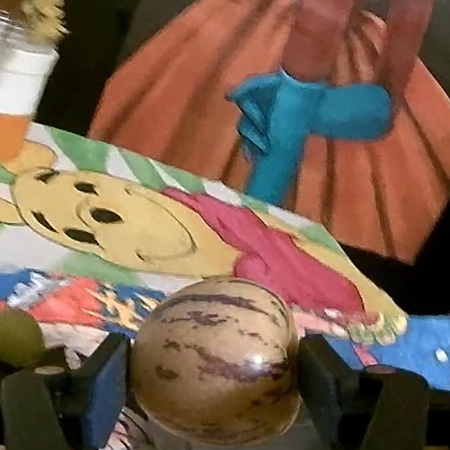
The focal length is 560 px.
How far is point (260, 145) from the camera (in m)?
0.80
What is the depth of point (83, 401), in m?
0.10
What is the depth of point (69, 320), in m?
0.27
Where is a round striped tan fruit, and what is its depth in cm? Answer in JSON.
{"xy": [215, 353], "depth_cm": 13.4}
